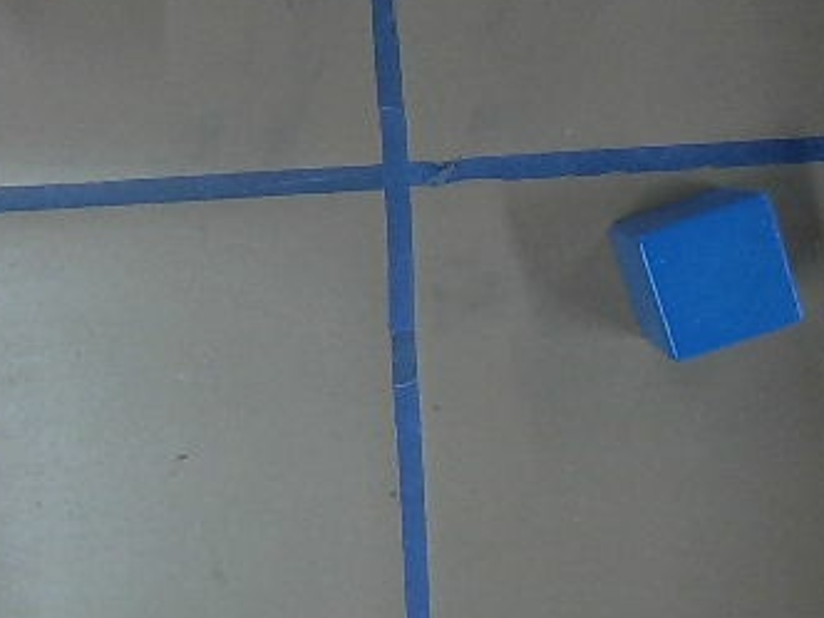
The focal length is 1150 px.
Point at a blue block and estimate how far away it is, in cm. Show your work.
Position in the image: (706, 271)
Edges: (632, 296), (783, 247)
Span in pixels = sqrt((783 - 632)**2 + (296 - 247)**2) = 159 px
True span ~ 5.6 cm
Depth = focal length * true span / span in pixels = 1150 * 5.6 / 159 = 40.5 cm
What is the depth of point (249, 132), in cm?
45.3
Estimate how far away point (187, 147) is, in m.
0.454
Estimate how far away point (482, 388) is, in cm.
46.9
